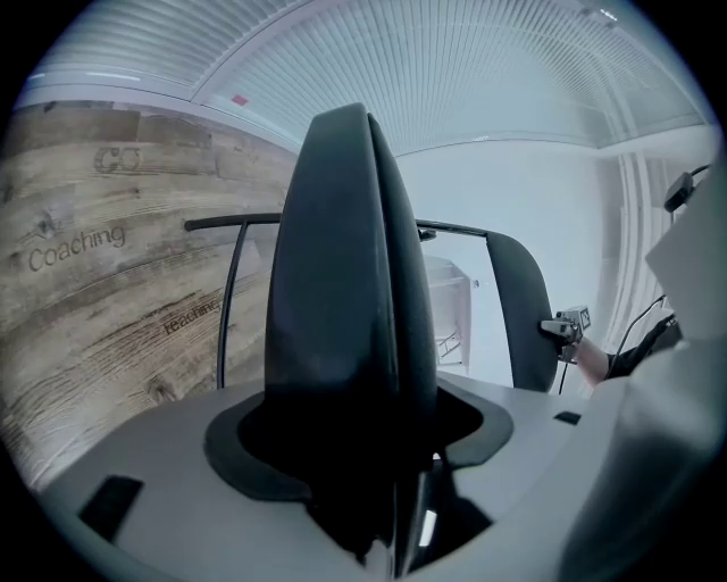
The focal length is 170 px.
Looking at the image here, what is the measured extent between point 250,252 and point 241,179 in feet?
0.854

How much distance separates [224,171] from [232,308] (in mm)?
424

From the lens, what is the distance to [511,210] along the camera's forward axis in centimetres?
114.6

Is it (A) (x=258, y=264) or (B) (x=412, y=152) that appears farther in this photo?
(B) (x=412, y=152)

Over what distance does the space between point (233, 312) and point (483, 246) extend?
1792 millimetres

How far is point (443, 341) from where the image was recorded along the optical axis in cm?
155.4

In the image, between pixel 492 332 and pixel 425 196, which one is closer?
pixel 425 196

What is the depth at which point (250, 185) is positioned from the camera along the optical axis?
1.546 feet

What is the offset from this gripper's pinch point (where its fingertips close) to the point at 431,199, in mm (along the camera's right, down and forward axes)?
(565, -843, 1214)

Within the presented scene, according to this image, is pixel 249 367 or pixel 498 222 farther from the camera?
pixel 498 222

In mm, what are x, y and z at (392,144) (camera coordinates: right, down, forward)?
(182, -956, 916)

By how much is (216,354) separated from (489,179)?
191.9cm

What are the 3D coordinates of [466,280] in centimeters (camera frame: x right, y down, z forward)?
(64.4, -6.8, 99.3)

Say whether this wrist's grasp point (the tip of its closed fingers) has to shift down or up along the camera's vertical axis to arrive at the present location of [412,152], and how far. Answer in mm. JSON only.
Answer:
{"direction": "up", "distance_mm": 1107}

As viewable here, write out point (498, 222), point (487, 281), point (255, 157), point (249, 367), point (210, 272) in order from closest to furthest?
point (210, 272)
point (249, 367)
point (255, 157)
point (498, 222)
point (487, 281)

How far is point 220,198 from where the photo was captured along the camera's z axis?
374 mm

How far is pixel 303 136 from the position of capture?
64.3 centimetres

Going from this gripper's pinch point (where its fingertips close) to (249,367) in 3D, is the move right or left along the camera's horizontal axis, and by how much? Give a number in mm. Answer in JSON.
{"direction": "left", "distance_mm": 329}

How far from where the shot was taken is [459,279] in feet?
3.518

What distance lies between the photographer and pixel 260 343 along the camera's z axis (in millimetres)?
457

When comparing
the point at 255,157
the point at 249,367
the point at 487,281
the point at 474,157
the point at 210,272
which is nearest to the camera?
the point at 210,272

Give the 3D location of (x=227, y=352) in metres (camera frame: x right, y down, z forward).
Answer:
(-0.349, 0.159, 0.357)

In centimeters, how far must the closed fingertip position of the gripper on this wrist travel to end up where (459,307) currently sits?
133.7

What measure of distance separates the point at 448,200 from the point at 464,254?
504 mm

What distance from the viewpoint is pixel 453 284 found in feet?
3.634

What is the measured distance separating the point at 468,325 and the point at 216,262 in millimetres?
1363

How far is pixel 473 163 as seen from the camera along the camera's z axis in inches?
41.88
